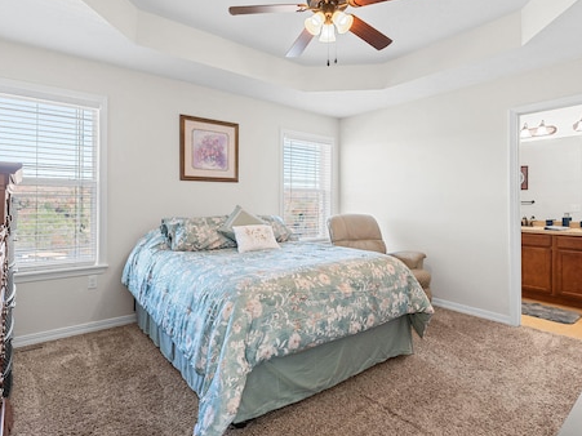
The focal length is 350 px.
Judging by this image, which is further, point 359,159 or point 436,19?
point 359,159

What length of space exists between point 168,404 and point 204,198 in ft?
7.28

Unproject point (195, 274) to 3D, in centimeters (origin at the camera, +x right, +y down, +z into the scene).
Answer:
(-62, 36, 230)

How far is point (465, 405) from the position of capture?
213 cm

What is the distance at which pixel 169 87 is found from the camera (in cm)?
360

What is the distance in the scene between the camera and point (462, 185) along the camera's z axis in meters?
3.83

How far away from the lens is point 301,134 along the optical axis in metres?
4.75

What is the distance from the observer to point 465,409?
2.09m

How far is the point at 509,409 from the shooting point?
2.09m

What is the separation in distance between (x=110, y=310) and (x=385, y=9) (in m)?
3.62

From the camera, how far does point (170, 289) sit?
2.41 m

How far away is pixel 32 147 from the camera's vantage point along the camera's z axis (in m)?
2.96

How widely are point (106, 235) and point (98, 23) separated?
1817 mm

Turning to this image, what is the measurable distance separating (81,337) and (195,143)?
2.13 meters

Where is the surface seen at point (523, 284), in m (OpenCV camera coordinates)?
(2.98, 0.84, 4.49)

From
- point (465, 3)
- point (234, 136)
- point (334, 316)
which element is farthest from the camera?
point (234, 136)

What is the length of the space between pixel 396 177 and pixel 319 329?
116 inches

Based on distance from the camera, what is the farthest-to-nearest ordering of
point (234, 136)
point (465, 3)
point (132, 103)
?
point (234, 136)
point (132, 103)
point (465, 3)

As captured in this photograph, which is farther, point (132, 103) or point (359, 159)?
point (359, 159)

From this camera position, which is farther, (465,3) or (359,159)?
(359,159)

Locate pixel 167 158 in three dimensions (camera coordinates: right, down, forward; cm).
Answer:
(-130, -64, 363)

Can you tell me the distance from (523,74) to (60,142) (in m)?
4.40

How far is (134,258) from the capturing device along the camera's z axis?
10.5 ft
